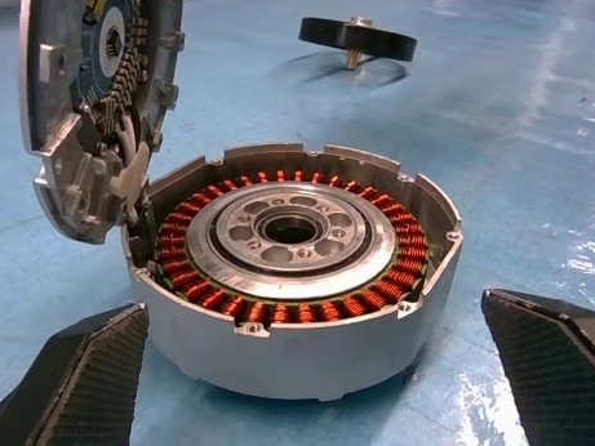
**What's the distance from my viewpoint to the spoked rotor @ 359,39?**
About 32.9 centimeters

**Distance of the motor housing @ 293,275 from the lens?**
About 12.7 centimeters

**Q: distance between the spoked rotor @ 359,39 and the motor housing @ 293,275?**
About 24.3 centimeters

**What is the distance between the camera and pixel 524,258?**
About 18.4 centimeters

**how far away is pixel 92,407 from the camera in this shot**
About 7.2 centimeters

